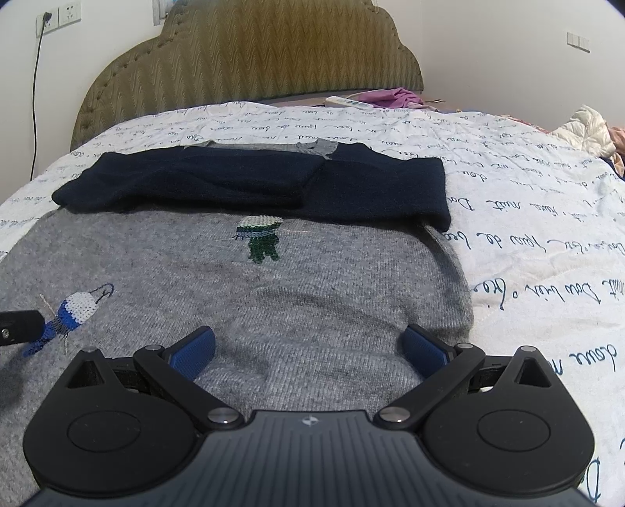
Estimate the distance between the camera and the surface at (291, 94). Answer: 1159 millimetres.
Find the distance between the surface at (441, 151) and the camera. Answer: 392 millimetres.
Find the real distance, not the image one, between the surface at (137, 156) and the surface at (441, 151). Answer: 444 millimetres.
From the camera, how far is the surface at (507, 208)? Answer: 249 millimetres.
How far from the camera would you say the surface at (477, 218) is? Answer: 234 millimetres.
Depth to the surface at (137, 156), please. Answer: 339 millimetres.
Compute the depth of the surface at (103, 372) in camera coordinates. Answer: 64 millimetres.
